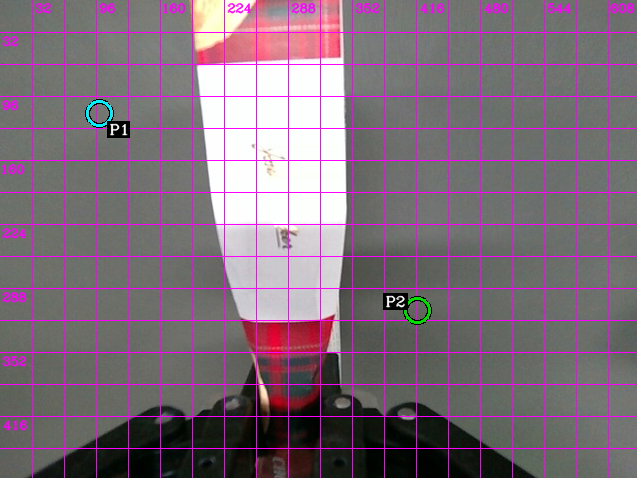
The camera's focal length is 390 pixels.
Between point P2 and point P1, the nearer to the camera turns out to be point P1.
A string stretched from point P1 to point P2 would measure 0.228 m.
